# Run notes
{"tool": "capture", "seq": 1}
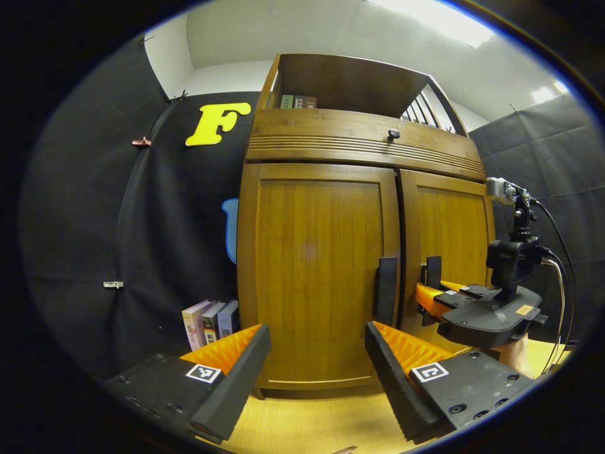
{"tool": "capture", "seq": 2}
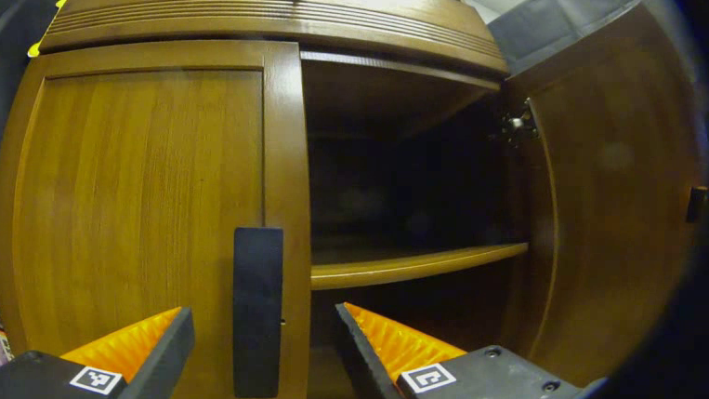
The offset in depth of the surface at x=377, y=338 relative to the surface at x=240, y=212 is -8.0 centimeters.
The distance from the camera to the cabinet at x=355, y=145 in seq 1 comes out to 34.9 centimeters.
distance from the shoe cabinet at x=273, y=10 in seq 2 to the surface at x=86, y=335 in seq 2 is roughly 37.8 centimeters
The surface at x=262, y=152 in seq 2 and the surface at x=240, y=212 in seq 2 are 5.4 centimeters apart.
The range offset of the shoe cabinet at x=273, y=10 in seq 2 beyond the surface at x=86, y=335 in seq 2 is 8.6 centimeters.
